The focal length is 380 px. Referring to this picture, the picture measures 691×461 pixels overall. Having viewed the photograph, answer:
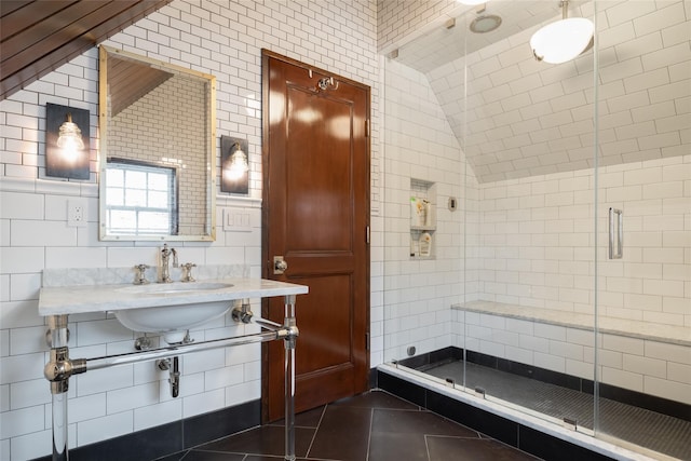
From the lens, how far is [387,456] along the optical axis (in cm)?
181

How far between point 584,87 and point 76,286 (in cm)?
308

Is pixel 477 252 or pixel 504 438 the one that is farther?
pixel 477 252

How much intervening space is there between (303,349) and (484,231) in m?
1.93

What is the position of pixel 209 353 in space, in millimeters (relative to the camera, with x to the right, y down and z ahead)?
(-699, 635, 1935)

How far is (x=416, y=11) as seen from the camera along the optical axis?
2.48m

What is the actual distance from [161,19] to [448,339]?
281 centimetres

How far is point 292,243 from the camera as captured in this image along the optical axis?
2236mm

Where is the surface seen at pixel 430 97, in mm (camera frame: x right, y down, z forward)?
(680, -1065, 3010)

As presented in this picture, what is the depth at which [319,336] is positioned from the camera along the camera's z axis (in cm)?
237

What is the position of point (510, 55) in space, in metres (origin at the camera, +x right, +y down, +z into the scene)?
(1.15, -1.22, 2.61)

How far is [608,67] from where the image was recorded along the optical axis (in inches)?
90.7

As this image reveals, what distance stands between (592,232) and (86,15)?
3184 mm

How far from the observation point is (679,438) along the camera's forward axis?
74.4 inches

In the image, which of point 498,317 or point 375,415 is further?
point 498,317

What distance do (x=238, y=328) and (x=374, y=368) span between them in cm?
110

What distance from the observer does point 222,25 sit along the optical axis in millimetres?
1978

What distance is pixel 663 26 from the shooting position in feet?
6.84

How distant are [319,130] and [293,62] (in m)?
0.42

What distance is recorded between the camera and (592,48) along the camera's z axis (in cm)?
224

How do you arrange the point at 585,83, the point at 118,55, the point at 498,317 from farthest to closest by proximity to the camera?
1. the point at 498,317
2. the point at 585,83
3. the point at 118,55

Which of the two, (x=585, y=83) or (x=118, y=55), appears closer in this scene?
(x=118, y=55)

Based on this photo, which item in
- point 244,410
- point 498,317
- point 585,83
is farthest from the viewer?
point 498,317
